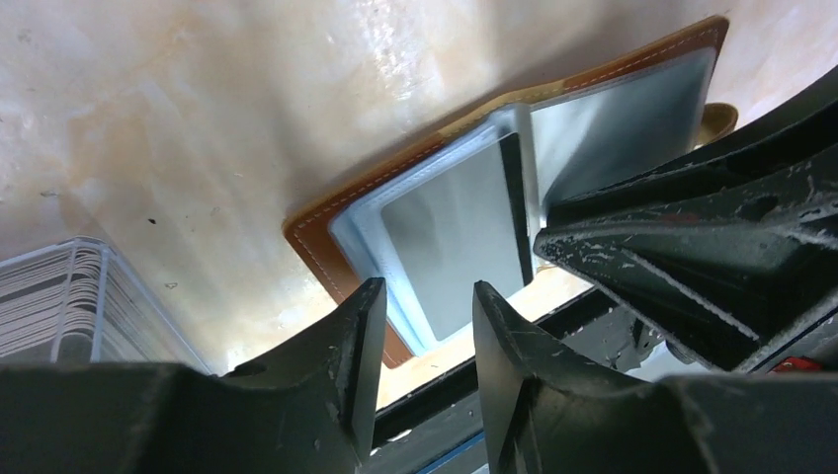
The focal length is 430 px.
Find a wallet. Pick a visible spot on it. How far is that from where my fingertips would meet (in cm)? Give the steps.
Where the fingertips would meet: pixel (426, 292), depth ≈ 14.9 cm
Wallet: pixel (429, 224), depth ≈ 15.1 cm
Ahead = object depth − fingertip depth = 15.1 − 14.9 = 0.2 cm
Right of the fingertips ≈ 0.1 cm
Down from the fingertips ≈ -2.4 cm
Total distance = √(ahead² + right² + down²) = √(0.2² + 0.1² + (-2.4)²) = 2.4 cm
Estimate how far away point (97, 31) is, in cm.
8.6
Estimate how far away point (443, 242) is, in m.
0.159
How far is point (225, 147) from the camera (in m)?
0.111
